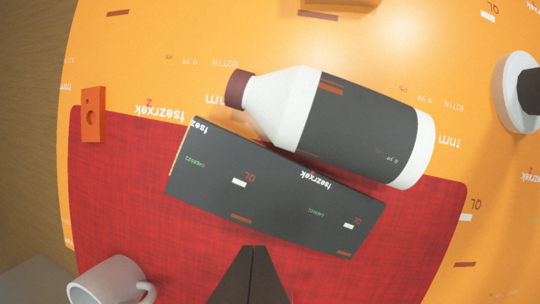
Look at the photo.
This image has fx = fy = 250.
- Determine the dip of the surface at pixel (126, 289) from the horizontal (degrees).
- 87°.
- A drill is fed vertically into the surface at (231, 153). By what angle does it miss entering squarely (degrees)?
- 16°.
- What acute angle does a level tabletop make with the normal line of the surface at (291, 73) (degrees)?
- 36°.
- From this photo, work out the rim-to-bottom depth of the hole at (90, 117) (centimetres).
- 0.7 centimetres.
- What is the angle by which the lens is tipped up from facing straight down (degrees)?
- 10°.
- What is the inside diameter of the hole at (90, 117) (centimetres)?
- 1.6 centimetres.
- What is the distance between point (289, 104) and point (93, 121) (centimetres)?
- 22.7 centimetres.
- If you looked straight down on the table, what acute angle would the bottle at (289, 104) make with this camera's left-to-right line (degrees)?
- 18°.
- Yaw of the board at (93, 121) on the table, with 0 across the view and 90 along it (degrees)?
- 90°.
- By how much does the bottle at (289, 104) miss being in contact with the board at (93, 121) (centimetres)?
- 15.5 centimetres.
